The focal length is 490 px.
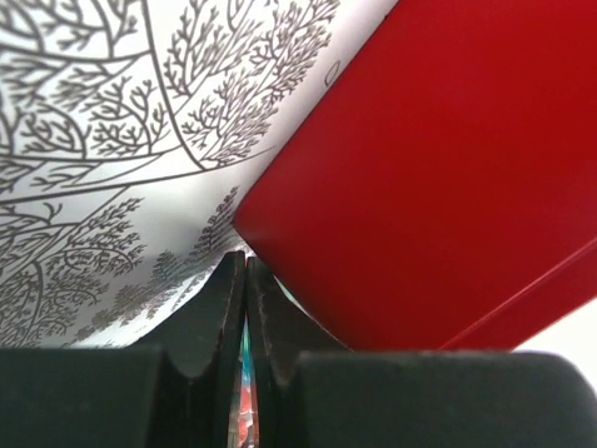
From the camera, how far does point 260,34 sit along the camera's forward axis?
0.212 feet

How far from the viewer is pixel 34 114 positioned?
4.6 cm

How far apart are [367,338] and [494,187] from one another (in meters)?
0.044

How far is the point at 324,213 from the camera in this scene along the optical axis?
0.109 m

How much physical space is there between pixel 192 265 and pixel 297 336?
5.6 centimetres

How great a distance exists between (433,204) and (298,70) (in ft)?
0.122

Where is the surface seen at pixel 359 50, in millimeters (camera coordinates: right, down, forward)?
(12, -34, 95)

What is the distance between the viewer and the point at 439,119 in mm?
92

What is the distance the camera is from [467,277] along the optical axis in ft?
0.322

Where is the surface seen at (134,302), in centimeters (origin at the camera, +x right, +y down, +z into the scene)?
(-4.1, 2.0, 12.0)

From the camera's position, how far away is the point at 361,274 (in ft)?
0.358

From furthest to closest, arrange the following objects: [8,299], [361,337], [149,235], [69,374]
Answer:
1. [361,337]
2. [149,235]
3. [8,299]
4. [69,374]

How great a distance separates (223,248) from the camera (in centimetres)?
14.1

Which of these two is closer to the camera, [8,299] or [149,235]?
[8,299]

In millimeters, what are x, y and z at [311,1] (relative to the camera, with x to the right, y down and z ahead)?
(2, -31, 67)

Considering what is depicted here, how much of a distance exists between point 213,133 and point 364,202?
39 millimetres

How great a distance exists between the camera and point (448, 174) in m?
0.094

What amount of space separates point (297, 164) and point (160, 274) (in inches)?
1.70

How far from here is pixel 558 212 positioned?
0.088 m

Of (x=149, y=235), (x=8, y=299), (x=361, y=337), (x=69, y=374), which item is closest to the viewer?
(x=69, y=374)

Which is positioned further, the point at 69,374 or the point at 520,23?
the point at 520,23

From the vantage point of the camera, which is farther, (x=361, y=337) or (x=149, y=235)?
(x=361, y=337)
